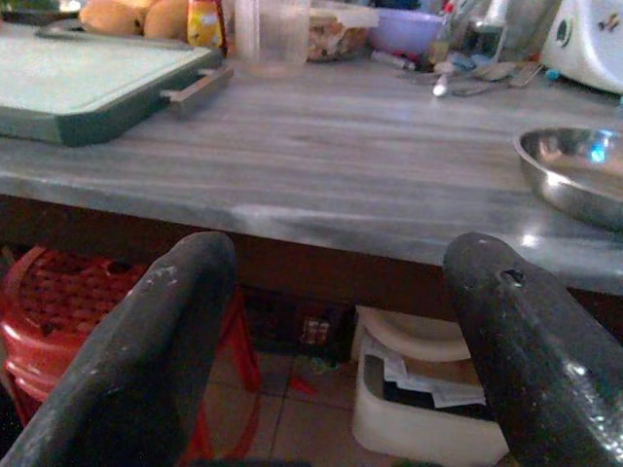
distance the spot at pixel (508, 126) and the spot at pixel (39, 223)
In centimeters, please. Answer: Straight line: 40.0 cm.
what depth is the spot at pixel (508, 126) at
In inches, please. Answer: About 15.1 in from the camera.
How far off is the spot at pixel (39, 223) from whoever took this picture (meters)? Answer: Looks like 0.247 m.
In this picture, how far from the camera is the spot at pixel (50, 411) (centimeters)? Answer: 5.5 cm, roughly.
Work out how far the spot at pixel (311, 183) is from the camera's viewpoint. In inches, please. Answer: It's 10.0 in away.
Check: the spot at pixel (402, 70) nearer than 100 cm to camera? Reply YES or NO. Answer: YES
